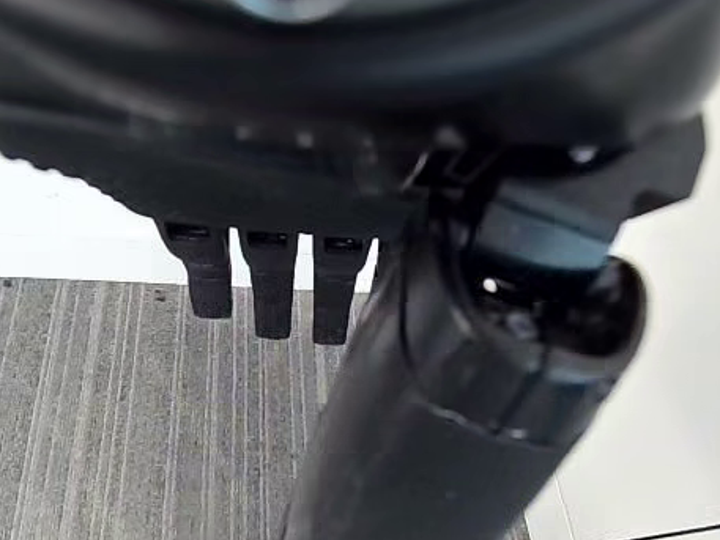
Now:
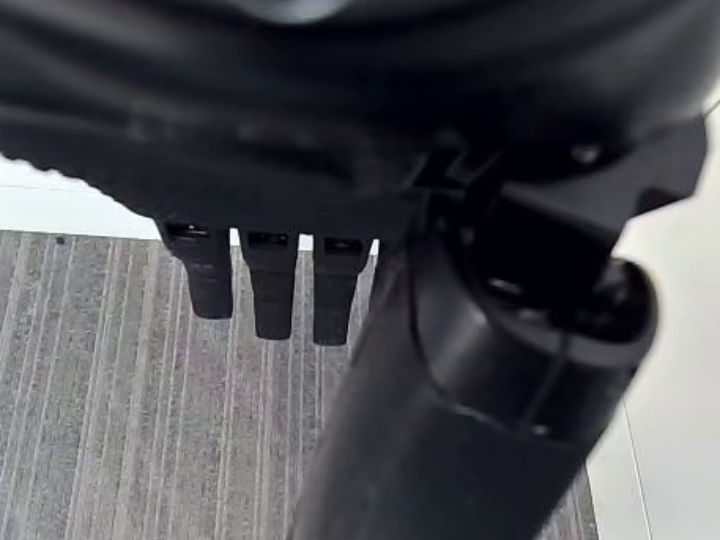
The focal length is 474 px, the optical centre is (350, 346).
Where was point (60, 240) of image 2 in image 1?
[7, 282]
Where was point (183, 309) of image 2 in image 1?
[129, 343]
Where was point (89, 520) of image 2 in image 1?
out of view
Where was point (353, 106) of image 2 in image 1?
on the gripper
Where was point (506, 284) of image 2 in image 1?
on the gripper
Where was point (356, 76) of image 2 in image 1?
on the gripper
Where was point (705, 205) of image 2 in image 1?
hidden
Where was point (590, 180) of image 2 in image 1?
on the gripper
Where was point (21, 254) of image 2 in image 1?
out of view
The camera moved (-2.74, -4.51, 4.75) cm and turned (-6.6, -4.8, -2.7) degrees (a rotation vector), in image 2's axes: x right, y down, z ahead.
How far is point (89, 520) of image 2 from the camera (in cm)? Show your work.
In image 1: out of view, so can't triangulate
Depth by eye: about 55.1 cm
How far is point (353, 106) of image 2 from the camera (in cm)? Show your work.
In image 1: it moves with the camera, so can't triangulate
Depth by eye: about 4.9 cm
